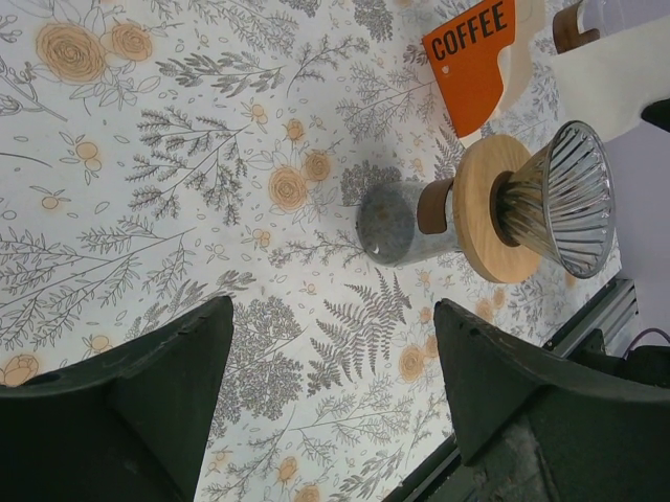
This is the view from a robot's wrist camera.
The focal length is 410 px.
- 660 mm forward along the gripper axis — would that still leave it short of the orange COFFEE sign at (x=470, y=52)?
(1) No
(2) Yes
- 1
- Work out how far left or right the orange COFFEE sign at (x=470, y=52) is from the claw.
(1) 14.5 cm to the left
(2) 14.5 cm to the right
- 2
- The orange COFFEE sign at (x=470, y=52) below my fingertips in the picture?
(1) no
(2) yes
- 1
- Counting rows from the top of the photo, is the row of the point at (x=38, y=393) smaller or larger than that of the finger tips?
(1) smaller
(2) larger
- 2
